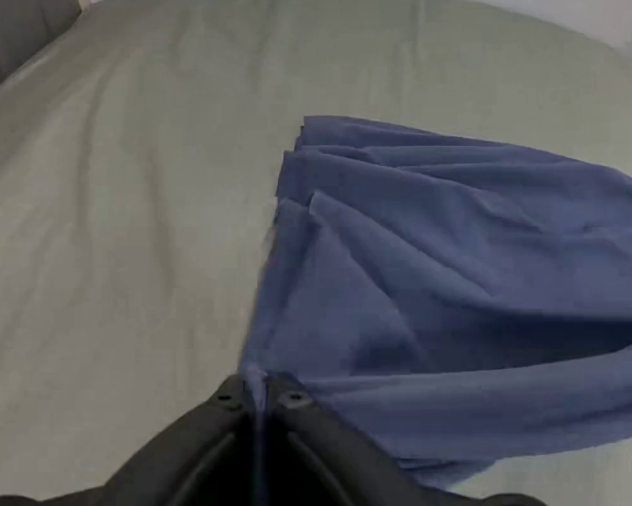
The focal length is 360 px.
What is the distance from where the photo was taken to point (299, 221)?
0.796ft

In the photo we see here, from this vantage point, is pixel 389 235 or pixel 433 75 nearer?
pixel 389 235

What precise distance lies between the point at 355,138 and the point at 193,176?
0.137m

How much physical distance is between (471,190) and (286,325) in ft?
0.556

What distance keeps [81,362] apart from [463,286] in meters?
0.239

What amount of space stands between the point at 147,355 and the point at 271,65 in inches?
13.13

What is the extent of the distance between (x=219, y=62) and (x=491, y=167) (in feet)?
1.032

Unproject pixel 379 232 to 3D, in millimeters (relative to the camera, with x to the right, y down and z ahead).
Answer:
(42, -13, 235)

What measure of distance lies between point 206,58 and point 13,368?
1.265 ft

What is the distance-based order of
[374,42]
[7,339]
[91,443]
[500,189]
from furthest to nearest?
[374,42] > [500,189] > [7,339] > [91,443]

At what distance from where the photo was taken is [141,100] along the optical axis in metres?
0.328

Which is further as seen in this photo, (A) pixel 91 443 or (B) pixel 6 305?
(B) pixel 6 305

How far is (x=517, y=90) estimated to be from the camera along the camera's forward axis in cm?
38.5

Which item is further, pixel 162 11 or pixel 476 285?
pixel 162 11

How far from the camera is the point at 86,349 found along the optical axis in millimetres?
187

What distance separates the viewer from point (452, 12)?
53.3 centimetres

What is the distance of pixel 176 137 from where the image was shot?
11.60 inches

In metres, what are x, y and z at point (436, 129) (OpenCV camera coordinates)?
(0.116, -0.114, 0.321)

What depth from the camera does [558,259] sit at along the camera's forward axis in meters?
0.237

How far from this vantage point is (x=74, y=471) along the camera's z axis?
146 mm

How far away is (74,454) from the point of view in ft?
0.499

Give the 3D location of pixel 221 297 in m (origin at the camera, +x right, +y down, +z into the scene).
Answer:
(-0.057, 0.028, 0.215)

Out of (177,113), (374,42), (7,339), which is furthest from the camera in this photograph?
(374,42)
